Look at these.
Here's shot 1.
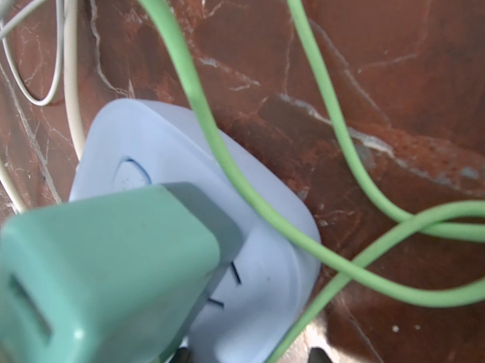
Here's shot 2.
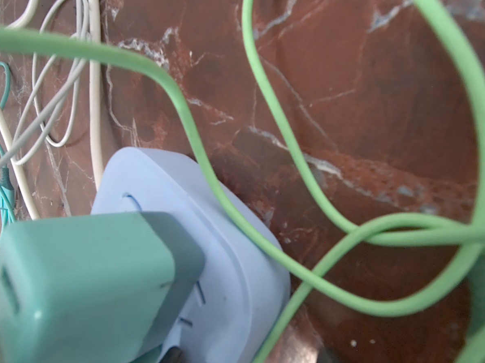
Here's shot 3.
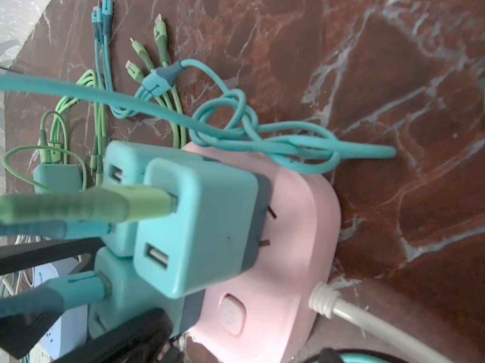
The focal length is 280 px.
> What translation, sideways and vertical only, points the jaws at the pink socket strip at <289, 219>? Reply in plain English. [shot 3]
1.8 cm to the right and 3.2 cm up to line up with the pink socket strip at <289, 219>.
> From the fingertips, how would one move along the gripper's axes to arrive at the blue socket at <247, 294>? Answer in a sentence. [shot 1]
That's 0.1 cm to the right, 2.9 cm up and 0.1 cm back.
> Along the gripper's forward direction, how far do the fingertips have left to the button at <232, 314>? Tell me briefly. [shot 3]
Around 3.2 cm to go.
